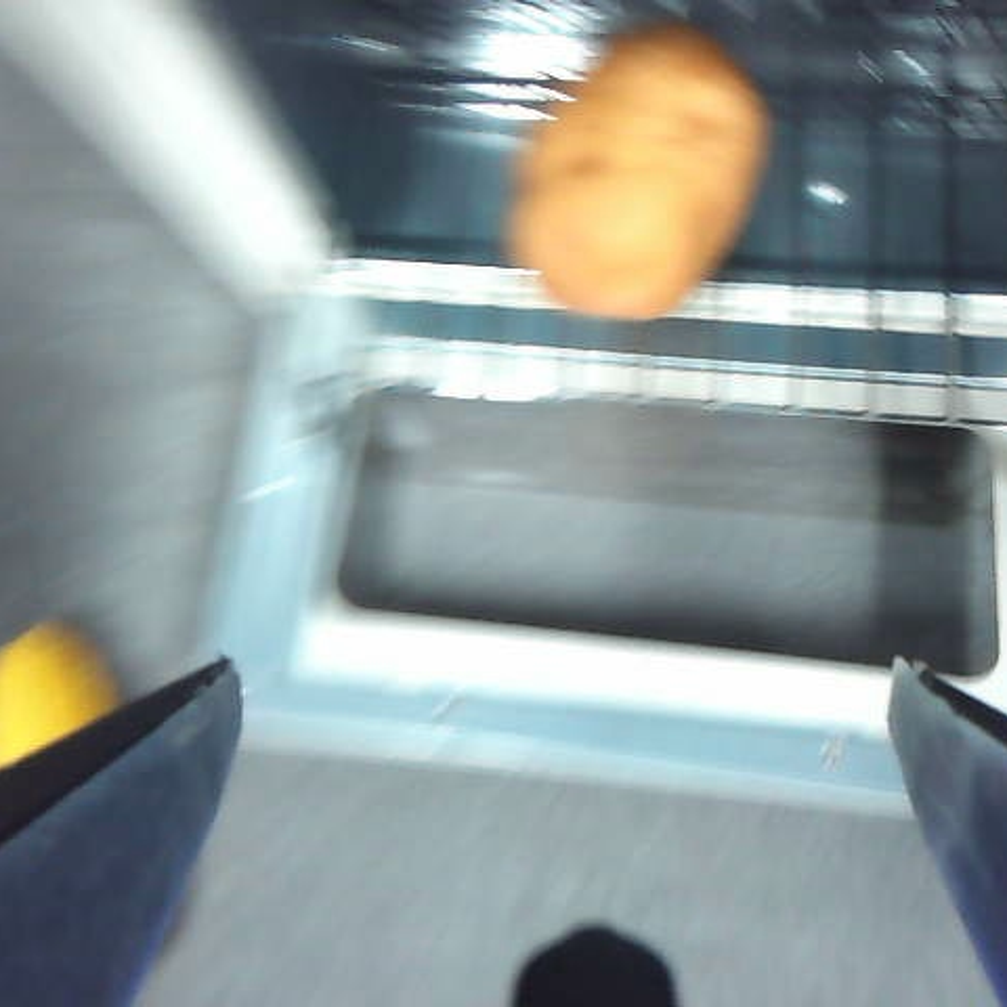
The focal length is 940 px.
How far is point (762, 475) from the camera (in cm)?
36.2
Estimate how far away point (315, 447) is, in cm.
37.4
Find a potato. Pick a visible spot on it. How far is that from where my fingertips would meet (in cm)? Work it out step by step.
Where the fingertips would meet: pixel (582, 683), depth ~ 13.4 cm
Potato: pixel (634, 183), depth ~ 24.5 cm
Forward = object depth - fingertip depth = 24.5 - 13.4 = 11.1 cm
Right of the fingertips ~ 1.3 cm
Down from the fingertips ~ -10.8 cm
Straight-line distance = sqrt(forward**2 + right**2 + down**2) = sqrt(11.1**2 + 1.3**2 + (-10.8)**2) = 15.5 cm
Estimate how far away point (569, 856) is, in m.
0.329
